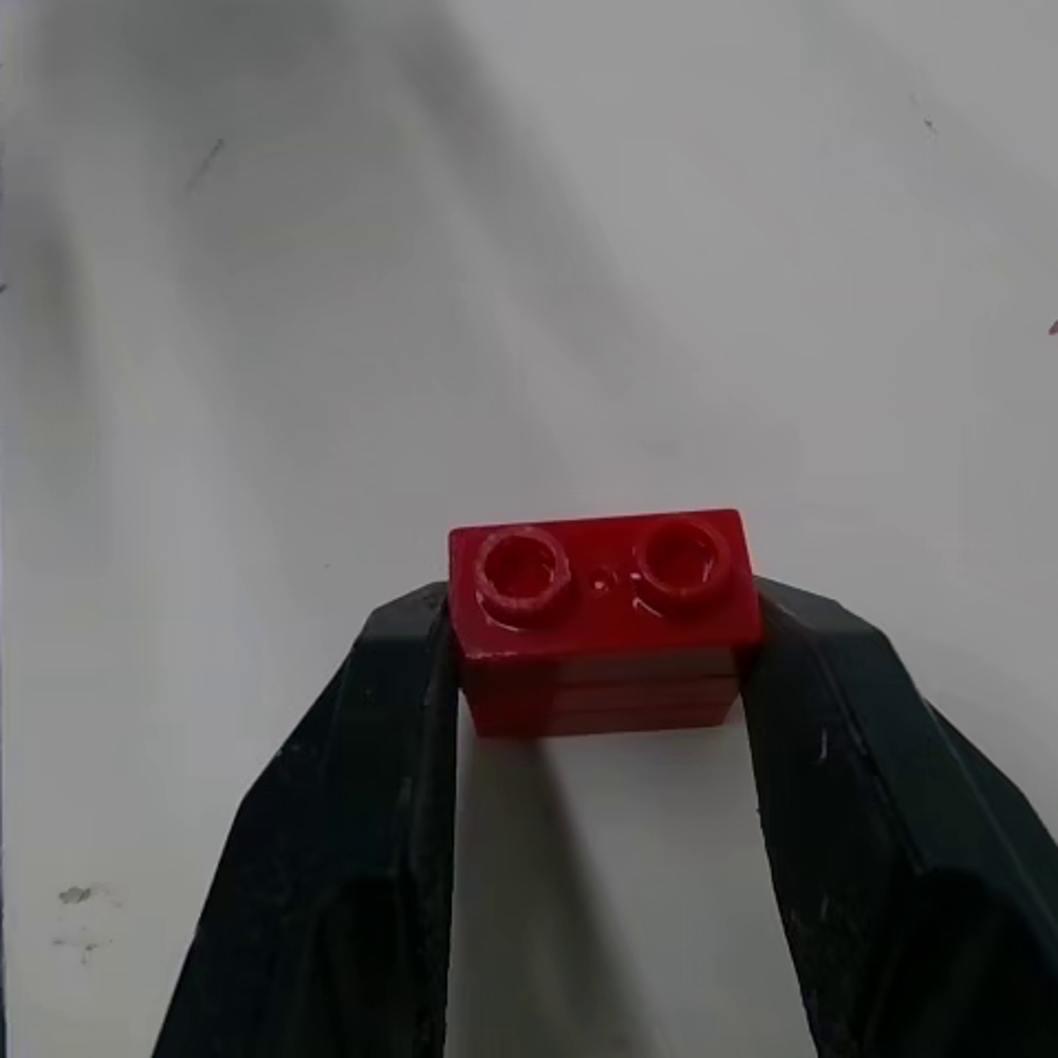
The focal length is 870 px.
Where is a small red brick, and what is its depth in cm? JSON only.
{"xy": [600, 616], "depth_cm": 8.7}
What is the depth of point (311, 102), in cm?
18.9
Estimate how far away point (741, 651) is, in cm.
8.6
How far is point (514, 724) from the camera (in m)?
0.10
